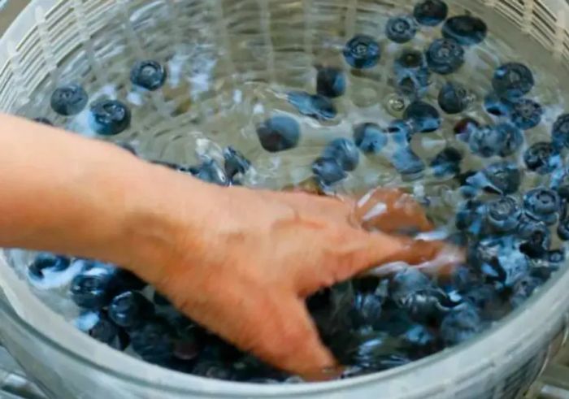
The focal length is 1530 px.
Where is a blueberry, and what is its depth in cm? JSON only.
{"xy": [313, 105], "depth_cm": 58.0}
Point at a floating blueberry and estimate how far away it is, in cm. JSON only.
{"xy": [465, 29], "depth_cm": 56.1}
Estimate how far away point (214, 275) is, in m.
0.48
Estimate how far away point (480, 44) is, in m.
0.56
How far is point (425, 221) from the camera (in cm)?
53.2
